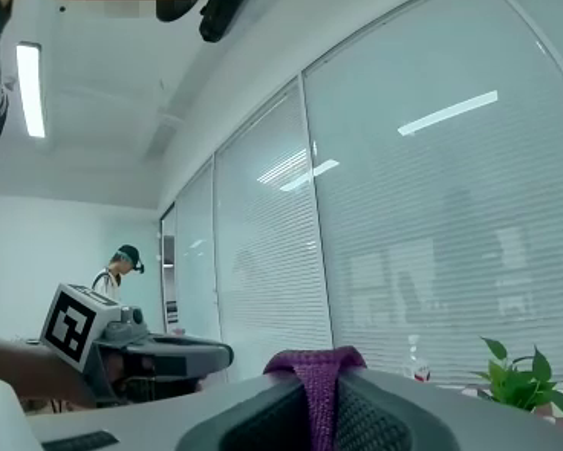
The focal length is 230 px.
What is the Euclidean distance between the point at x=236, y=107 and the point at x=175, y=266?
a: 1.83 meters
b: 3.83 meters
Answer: a
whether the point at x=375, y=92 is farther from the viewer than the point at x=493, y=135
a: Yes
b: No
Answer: a
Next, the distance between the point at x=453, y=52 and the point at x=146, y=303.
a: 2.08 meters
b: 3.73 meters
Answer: b
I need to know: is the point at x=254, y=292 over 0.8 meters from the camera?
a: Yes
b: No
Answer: a
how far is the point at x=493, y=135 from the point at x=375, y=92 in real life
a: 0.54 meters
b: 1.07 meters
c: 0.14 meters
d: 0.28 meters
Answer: a
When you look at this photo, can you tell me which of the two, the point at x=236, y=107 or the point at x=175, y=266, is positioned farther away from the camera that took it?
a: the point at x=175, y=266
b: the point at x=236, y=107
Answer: a
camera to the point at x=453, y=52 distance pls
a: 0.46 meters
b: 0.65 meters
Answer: b
